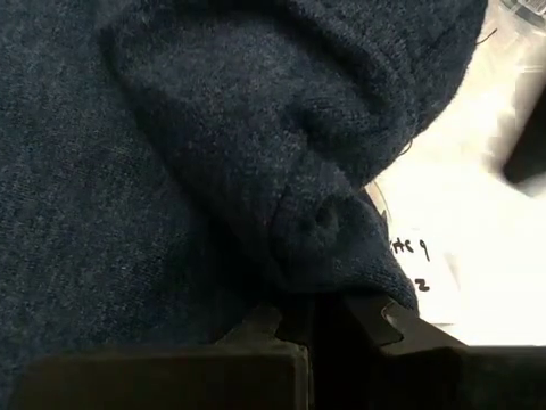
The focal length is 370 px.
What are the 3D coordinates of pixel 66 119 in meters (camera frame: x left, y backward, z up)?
(0.056, -0.101, 0.023)

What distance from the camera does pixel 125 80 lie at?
10.4 centimetres

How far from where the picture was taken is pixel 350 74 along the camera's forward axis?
9.2 cm

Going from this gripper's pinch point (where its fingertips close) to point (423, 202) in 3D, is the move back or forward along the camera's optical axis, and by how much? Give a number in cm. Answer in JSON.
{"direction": "forward", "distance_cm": 5.4}

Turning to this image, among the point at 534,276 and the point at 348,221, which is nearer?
the point at 348,221

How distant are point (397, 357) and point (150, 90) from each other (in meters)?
0.09

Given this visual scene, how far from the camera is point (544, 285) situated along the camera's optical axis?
17.0 centimetres

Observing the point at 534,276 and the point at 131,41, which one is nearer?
the point at 131,41

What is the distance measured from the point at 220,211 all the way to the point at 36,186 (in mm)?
46

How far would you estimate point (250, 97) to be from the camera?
0.09 metres

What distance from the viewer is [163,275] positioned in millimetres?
97

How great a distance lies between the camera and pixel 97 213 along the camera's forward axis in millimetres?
96

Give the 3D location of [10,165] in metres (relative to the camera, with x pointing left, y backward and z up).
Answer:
(0.066, -0.093, 0.010)

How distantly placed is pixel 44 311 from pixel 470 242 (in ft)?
0.53

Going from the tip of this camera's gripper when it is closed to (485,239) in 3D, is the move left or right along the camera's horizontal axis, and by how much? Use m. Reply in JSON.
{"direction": "right", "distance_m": 0.086}

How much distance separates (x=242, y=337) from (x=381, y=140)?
0.197 ft

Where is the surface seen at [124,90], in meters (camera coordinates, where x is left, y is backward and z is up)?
(0.042, -0.105, 0.032)

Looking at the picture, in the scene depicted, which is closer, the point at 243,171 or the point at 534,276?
the point at 243,171

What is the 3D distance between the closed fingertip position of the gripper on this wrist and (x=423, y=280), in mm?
57

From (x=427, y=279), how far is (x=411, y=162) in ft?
0.19

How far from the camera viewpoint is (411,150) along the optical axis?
0.584 ft

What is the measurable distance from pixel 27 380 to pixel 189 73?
0.261 ft

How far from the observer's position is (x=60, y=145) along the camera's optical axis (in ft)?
0.32

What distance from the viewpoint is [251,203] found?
87mm

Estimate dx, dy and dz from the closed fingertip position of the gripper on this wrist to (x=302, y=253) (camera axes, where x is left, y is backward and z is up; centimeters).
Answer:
(0.6, 2.4, 0.9)
